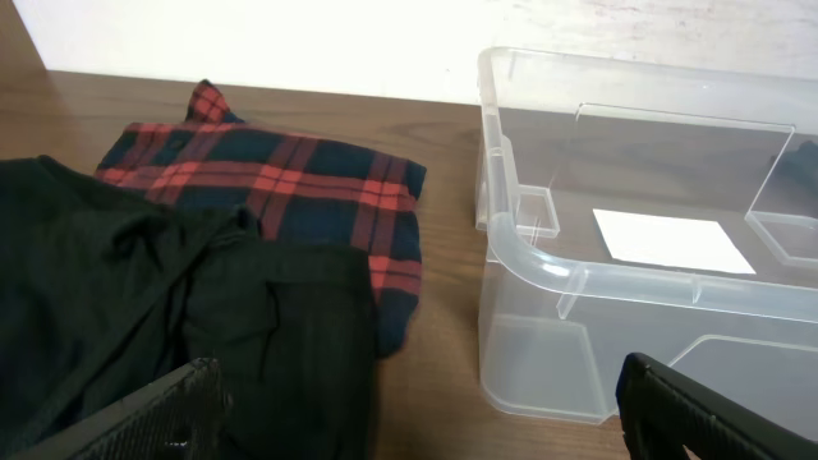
Input: Measure how far the container seen at [620, 136] is from the gripper's fingertips.
Output: 36.2cm
Input: How far left/right must the TCP travel to sit in line with the plaid shirt seen at [330, 192]?
Output: Left: 6.3cm
Input: Could you estimate how far the plaid shirt seen at [330, 192] is from the camera?
Output: 32.1cm
